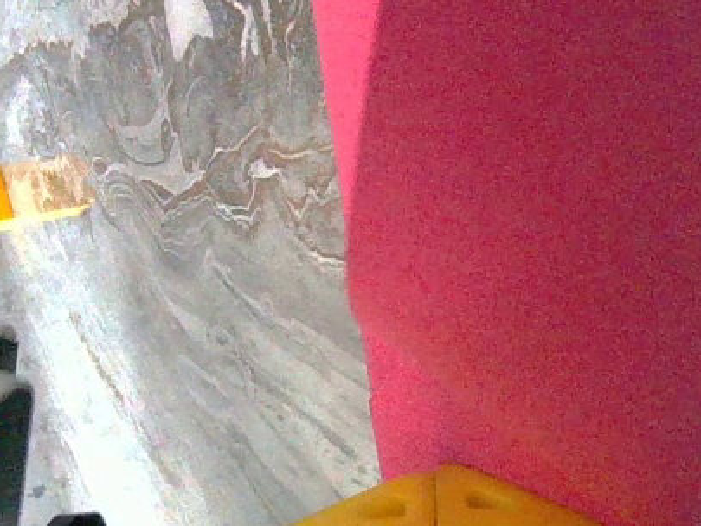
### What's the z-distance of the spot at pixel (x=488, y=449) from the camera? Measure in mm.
about 84 mm

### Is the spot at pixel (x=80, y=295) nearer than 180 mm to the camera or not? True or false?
false

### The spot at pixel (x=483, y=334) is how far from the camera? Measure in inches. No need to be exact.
about 3 in

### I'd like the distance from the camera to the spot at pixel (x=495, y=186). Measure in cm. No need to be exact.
about 7 cm

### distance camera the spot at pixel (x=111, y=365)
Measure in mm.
about 278 mm

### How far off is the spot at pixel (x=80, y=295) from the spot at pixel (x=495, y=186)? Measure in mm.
about 258 mm

